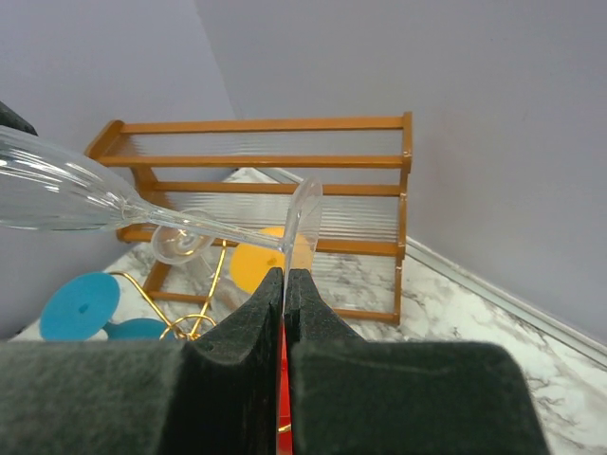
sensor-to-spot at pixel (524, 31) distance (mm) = 391
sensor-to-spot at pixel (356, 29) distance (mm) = 534
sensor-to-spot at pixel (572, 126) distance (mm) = 417
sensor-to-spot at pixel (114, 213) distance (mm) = 166
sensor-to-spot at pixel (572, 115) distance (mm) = 410
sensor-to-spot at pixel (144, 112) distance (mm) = 779
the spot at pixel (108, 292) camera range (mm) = 346
